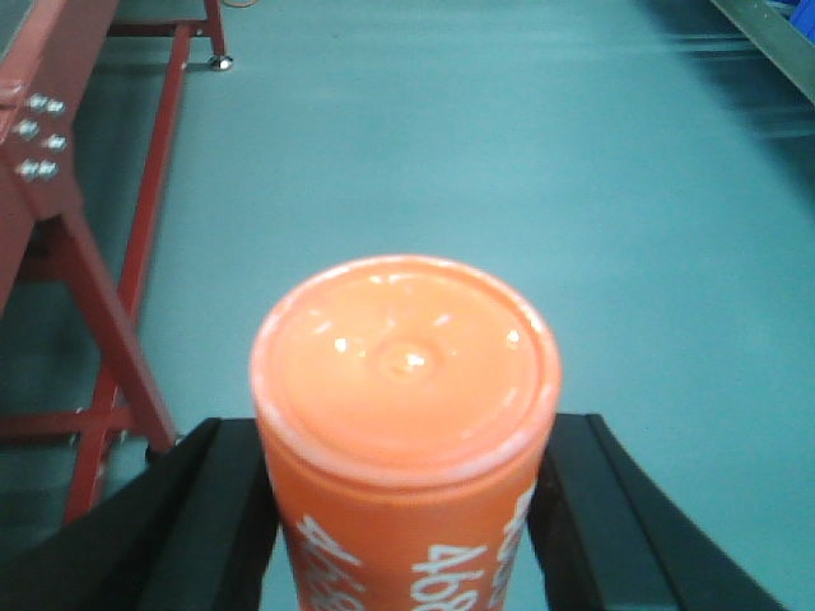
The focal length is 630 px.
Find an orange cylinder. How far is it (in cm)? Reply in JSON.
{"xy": [405, 421], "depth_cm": 10.0}
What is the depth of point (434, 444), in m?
0.097
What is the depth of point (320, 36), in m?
2.196
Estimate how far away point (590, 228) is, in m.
1.662
